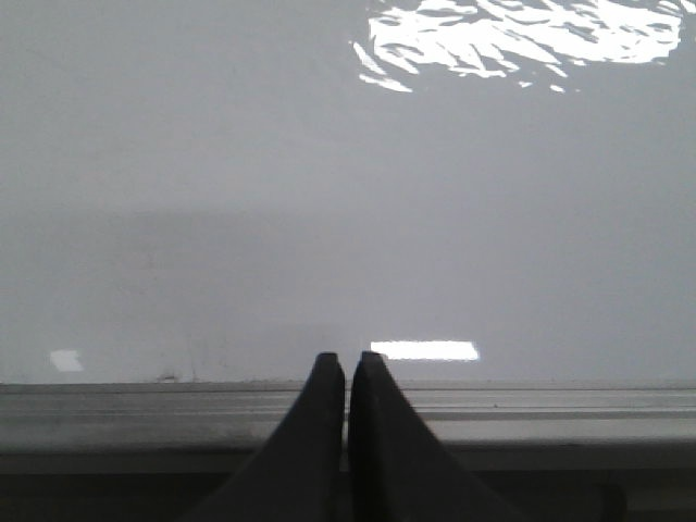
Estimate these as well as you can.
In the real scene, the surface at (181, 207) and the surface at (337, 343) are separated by 69 mm, point to point.
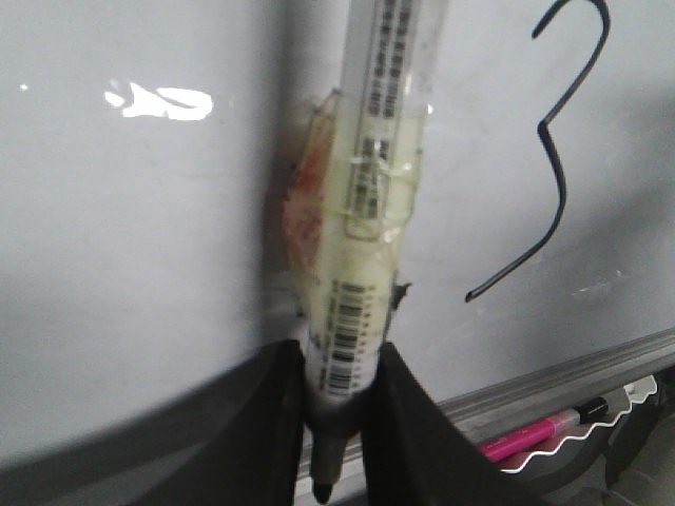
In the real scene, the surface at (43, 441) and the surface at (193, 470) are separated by 52 mm, point to point.
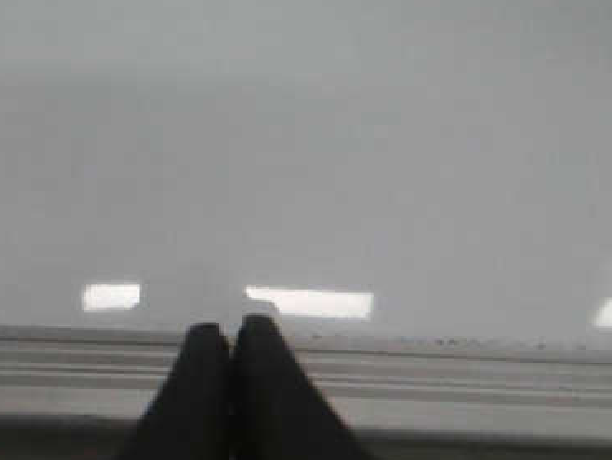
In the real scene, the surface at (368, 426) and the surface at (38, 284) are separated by 76 mm, point to point.
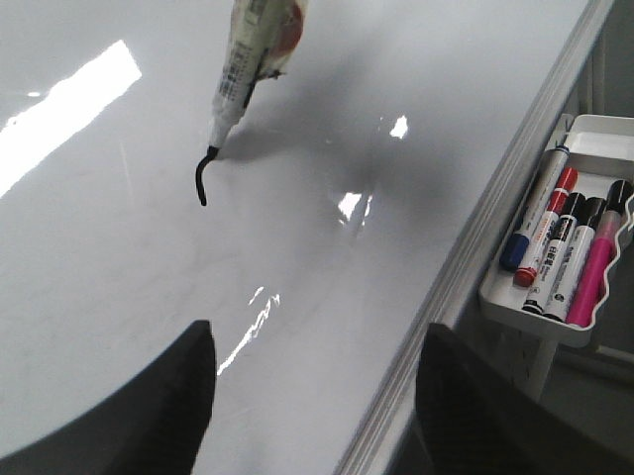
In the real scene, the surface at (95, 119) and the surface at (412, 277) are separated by 161 mm, point to point.
